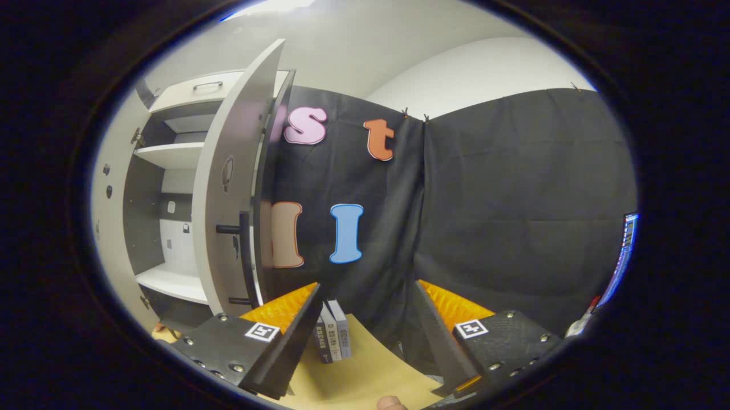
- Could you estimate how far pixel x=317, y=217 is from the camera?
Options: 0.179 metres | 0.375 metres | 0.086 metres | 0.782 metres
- 0.782 metres
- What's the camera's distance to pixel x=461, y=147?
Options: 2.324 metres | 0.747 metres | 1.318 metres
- 0.747 metres
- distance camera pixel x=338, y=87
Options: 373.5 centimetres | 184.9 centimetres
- 184.9 centimetres
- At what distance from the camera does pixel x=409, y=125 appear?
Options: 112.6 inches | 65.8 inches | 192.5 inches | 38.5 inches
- 38.5 inches
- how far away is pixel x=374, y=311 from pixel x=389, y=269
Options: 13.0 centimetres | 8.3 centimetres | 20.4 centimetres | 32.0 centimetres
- 32.0 centimetres
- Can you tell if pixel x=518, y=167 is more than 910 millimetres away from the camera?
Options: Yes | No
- No
